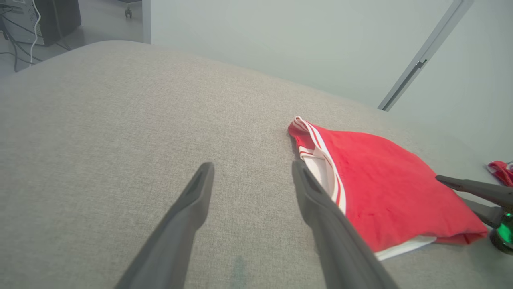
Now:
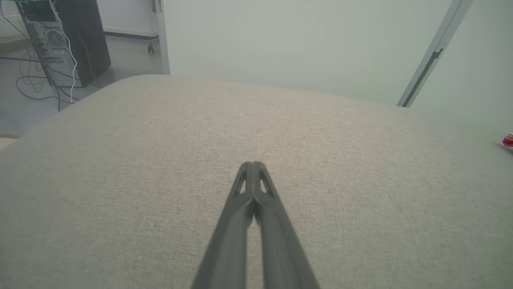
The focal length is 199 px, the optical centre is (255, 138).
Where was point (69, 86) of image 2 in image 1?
[30, 43]
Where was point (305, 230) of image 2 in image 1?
[301, 232]
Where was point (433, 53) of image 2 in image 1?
[418, 63]
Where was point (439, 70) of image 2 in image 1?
[420, 80]
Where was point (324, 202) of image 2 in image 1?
hidden
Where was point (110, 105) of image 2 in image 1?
[82, 71]
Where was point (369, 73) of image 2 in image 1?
[357, 73]
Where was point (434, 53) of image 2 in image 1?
[418, 63]
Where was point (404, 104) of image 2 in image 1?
[383, 108]
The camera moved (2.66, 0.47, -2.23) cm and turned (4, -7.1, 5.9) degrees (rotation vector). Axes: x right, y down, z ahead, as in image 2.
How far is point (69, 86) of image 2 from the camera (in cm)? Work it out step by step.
Match in image 1: (30, 43)
Lens distortion: too large to triangulate
Depth by eye ≈ 111.9 cm
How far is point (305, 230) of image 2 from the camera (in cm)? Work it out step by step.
Match in image 1: (301, 232)
Lens distortion: small
With the camera's turn undone = (301, 232) rotated by (-4, 7.1, -5.9) degrees = (341, 247)
Shift in x = 341 − 305 = 36 px
Pixels from centre = 341 − 255 = 86 px
Depth = (focal length × move right − pixels from centre × move ahead) / shift = (199 × 2.66 − 86 × (-2.23)) / 36 = (529.34 − (-191.78)) / 36 = 721.12 / 36 = 20.0 cm
